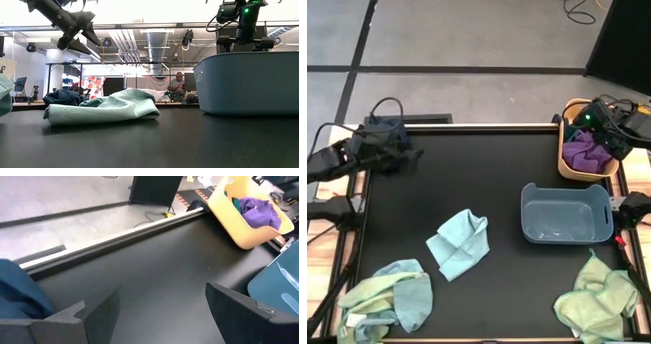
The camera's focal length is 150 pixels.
1. Quick one: fingertip distance to the navy towel located at x=19, y=293? Roughly is fine.
Roughly 243 millimeters.
